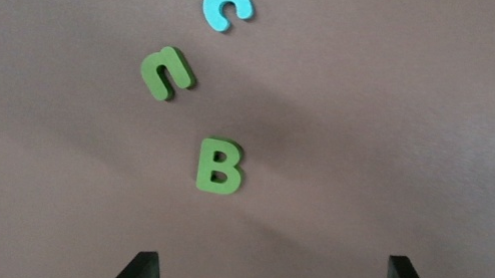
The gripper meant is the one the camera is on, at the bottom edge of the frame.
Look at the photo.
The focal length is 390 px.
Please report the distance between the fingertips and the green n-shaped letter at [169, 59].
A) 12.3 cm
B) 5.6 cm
A)
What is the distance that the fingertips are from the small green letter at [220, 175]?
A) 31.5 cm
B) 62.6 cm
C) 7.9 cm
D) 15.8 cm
C)
